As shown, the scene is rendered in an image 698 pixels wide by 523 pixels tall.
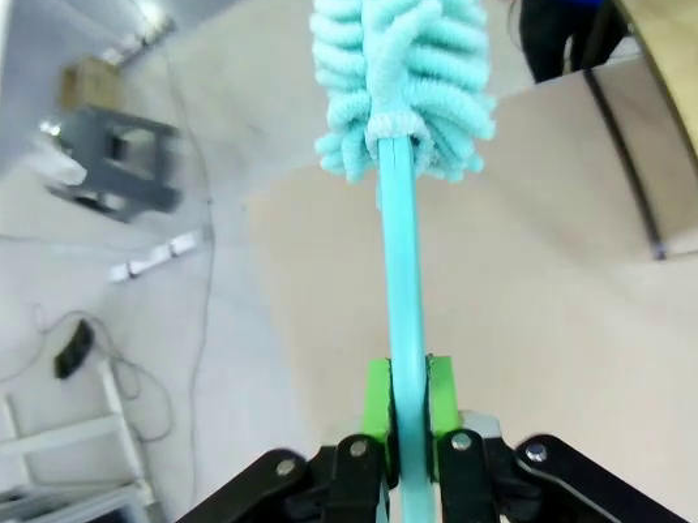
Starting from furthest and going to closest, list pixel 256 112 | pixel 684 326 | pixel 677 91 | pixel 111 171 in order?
pixel 256 112, pixel 111 171, pixel 684 326, pixel 677 91

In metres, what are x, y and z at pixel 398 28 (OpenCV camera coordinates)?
(0.013, -0.063, 0.118)

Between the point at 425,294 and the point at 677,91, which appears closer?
the point at 677,91

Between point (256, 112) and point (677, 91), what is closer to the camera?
point (677, 91)

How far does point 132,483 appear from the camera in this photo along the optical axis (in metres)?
1.569

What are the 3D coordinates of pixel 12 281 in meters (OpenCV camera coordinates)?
(-1.736, 0.110, 2.007)

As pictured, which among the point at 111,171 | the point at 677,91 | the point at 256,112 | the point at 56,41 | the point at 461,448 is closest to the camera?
the point at 461,448

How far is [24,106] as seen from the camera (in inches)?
73.35

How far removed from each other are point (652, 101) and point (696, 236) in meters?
0.143

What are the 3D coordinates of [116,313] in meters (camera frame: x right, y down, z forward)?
(-0.928, 0.210, 1.732)

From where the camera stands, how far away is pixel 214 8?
1.669 m

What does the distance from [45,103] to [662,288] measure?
7.875ft

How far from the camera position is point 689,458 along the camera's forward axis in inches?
13.96

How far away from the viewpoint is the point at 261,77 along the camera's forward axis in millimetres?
1578

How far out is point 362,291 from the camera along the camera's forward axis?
474 millimetres

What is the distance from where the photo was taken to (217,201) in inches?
62.91

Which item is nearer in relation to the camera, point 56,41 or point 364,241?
point 364,241

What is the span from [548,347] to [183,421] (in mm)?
1524

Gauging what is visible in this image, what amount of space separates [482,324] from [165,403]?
1.529 metres

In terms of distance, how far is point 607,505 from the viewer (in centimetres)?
7.9

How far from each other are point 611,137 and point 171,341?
158.1 centimetres

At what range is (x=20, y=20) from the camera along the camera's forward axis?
1.919m

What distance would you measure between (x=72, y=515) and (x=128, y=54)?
182.9 cm
